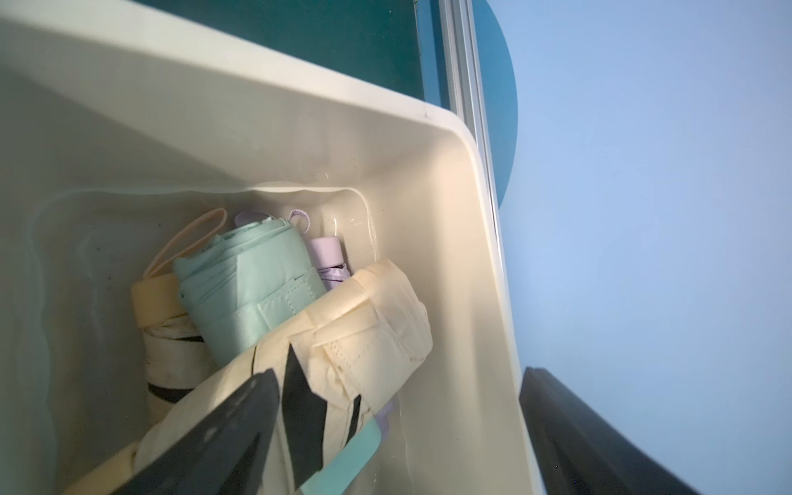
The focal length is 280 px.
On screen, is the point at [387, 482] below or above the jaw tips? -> below
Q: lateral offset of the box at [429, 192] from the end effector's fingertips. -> 2.1cm right
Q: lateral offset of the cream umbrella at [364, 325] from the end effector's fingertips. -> 1.5cm left
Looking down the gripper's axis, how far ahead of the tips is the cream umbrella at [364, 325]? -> about 3.2cm
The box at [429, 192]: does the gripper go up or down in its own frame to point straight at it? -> up
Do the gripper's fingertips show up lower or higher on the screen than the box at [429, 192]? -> lower
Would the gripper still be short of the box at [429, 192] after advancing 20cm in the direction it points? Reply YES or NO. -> NO
